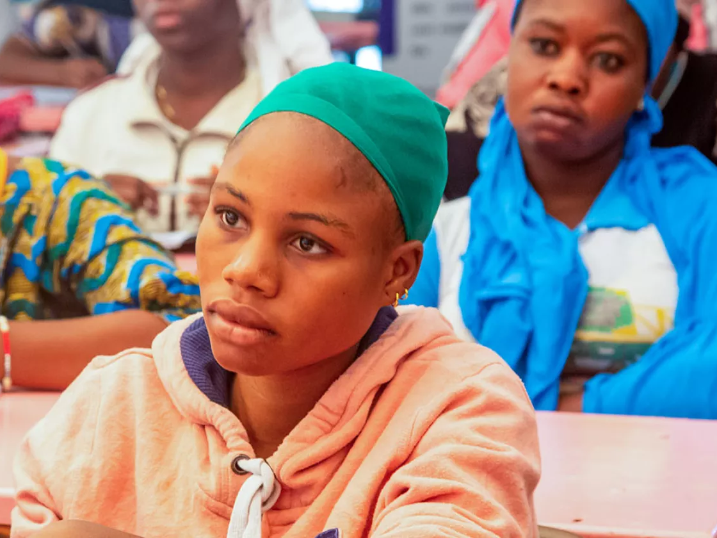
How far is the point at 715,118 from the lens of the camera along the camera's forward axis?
2651mm

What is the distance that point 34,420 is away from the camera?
5.94 feet

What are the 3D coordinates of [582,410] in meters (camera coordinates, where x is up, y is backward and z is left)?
(-0.24, -2.20, -0.37)

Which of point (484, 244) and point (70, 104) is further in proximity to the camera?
point (70, 104)

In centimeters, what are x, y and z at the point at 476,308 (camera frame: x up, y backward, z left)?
(-7, -233, -21)

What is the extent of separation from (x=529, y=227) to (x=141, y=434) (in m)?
1.28

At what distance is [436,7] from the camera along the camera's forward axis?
5255 millimetres

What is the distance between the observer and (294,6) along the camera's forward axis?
3.65 meters

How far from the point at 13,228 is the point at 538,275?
0.90 metres

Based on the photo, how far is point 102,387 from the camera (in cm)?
124

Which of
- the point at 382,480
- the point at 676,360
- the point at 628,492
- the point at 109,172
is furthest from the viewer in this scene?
the point at 109,172

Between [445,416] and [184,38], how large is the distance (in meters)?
2.53

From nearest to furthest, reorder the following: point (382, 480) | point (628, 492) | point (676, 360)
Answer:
1. point (382, 480)
2. point (628, 492)
3. point (676, 360)

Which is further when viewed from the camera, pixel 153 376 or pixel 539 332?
pixel 539 332

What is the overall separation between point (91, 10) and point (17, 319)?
3.62m

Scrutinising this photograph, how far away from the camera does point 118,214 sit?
2.15 m

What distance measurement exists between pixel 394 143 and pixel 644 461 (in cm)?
72

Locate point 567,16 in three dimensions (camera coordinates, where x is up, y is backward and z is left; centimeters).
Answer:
(42, -219, -35)

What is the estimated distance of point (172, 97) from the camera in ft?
11.8

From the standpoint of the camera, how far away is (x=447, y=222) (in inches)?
96.4

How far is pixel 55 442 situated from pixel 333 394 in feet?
0.90

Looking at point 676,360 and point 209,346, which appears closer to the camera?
point 209,346

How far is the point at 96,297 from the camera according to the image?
6.88 feet
